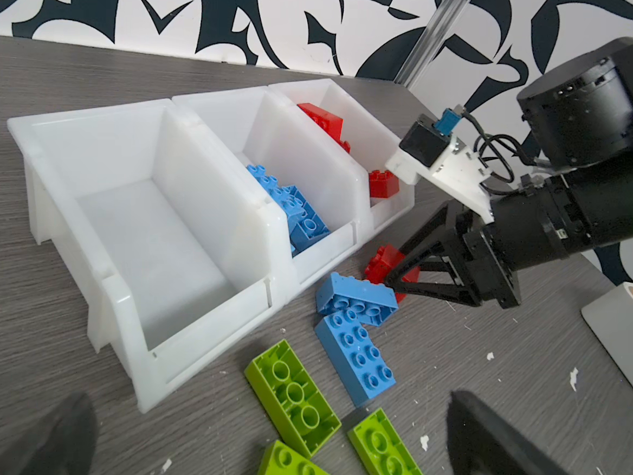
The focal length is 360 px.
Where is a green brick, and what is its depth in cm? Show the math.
Position in the image: (298, 410)
Edge pixels: (269, 416), (315, 385)
Span in the image = √((315 − 269)² + (416 − 385)²) = 55 px
Actual span ≈ 3.7 cm
Distance = focal length × actual span ÷ span in the image = 360 × 3.7 ÷ 55 = 24.2 cm
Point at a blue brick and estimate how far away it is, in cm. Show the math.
Position in the image: (367, 378)
Edge pixels: (334, 367), (372, 344)
Span in the image = √((372 − 334)² + (367 − 344)²) = 44 px
Actual span ≈ 3.6 cm
Distance = focal length × actual span ÷ span in the image = 360 × 3.6 ÷ 44 = 29.5 cm
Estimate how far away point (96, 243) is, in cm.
19.9
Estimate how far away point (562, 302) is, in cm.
48.2
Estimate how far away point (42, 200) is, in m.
0.24
